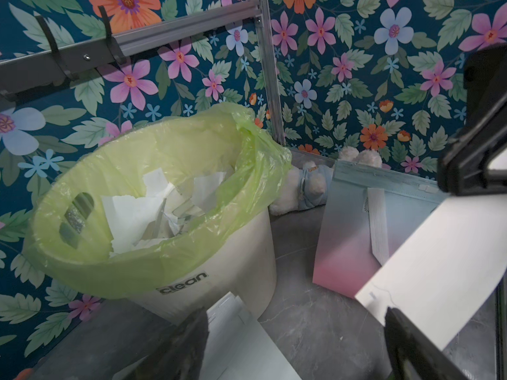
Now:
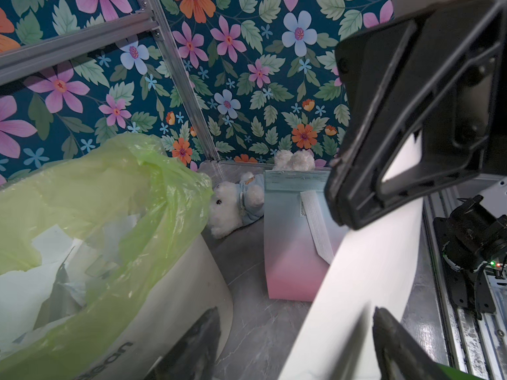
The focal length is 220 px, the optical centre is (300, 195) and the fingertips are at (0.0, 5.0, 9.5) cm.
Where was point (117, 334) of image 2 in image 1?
[201, 262]
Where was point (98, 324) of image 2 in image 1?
[193, 248]
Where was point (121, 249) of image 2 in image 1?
[207, 198]
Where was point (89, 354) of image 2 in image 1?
[179, 271]
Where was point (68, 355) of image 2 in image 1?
[169, 265]
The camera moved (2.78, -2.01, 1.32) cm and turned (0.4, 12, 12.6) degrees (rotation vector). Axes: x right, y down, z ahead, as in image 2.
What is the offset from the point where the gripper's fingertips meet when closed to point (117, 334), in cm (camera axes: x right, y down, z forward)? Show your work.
Same point in image 1: (201, 262)
Lens distortion: small
Corrected for the turn = (201, 262) rotated by (-0.4, -12, -12.6) degrees = (159, 300)
Parallax in x = 159 - 117 = 42 px
Pixels from centre = 159 - 300 = -141 px
Depth = (focal length * move right - pixels from centre * move ahead) / parallax = (220 * 2.78 - (-141) * 1.32) / 42 = (611.6 - (-186.12)) / 42 = 797.72 / 42 = 19.0 cm
Right of the camera ≈ -15.8 cm
Down from the camera ≈ 11.3 cm
Offset = (right, down, depth) - fingertips = (-15.8, 11.3, 19.0) - (0.0, 5.0, 9.5) = (-15.8, 6.3, 9.5) cm
Would closing now pinch that exact spot? no
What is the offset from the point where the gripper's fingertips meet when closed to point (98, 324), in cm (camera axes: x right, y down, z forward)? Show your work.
Same point in image 1: (193, 248)
Lens distortion: small
Corrected for the turn = (193, 248) rotated by (-0.4, -12, -12.6) degrees = (146, 287)
Parallax in x = 146 - 98 = 48 px
Pixels from centre = 146 - 300 = -154 px
Depth = (focal length * move right - pixels from centre * move ahead) / parallax = (220 * 2.78 - (-154) * 1.32) / 48 = (611.6 - (-203.28)) / 48 = 814.88 / 48 = 17.0 cm
Right of the camera ≈ -15.6 cm
Down from the camera ≈ 9.4 cm
Offset = (right, down, depth) - fingertips = (-15.6, 9.4, 17.0) - (0.0, 5.0, 9.5) = (-15.6, 4.4, 7.5) cm
Would closing now pinch that exact spot? no
